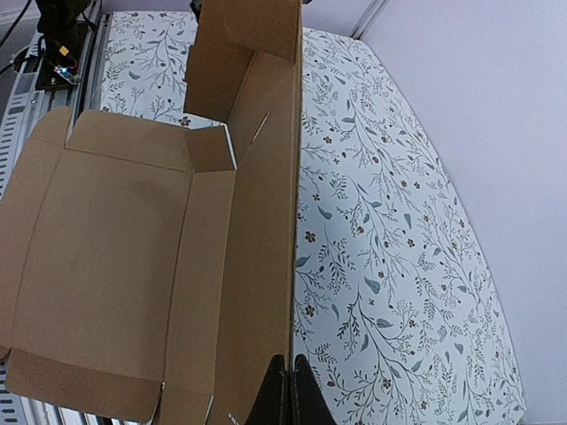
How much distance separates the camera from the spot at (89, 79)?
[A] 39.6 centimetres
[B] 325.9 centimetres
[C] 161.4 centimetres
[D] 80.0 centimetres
[A]
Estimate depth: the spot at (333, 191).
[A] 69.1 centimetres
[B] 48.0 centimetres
[B]
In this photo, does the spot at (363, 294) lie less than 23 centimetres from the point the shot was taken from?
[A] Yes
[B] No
[B]
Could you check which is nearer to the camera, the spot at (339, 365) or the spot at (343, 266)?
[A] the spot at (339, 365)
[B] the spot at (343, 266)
[A]
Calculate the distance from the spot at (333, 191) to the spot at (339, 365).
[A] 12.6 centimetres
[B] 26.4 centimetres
[B]
